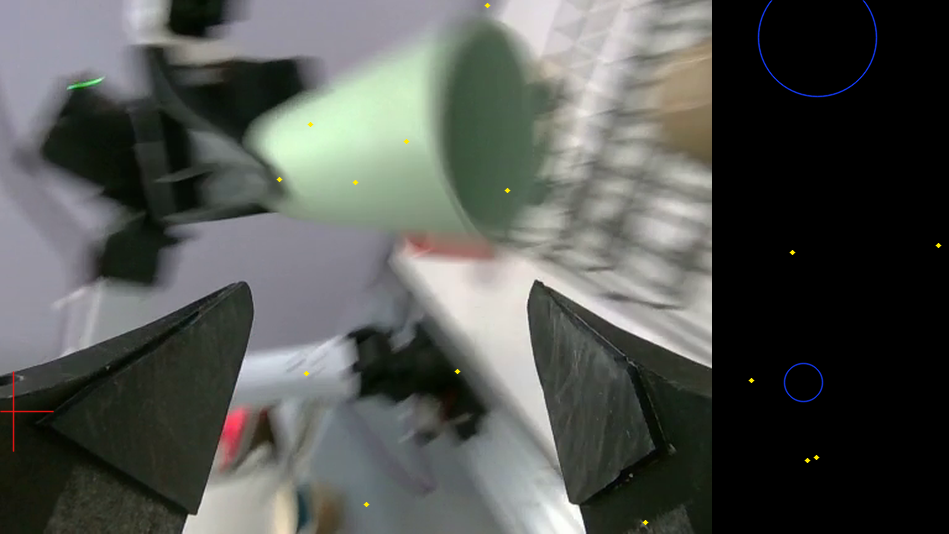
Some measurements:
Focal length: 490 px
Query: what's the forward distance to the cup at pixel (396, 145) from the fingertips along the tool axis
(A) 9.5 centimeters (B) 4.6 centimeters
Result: (B) 4.6 centimeters
